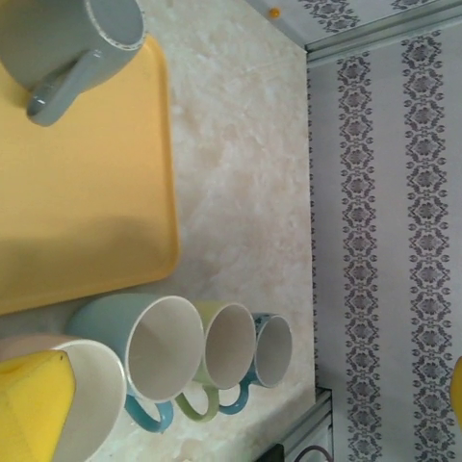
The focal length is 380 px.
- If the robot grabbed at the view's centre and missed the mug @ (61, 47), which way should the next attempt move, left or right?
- left
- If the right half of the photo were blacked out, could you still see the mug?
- yes
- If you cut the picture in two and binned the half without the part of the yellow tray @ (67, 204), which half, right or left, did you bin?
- right
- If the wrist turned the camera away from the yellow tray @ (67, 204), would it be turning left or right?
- right
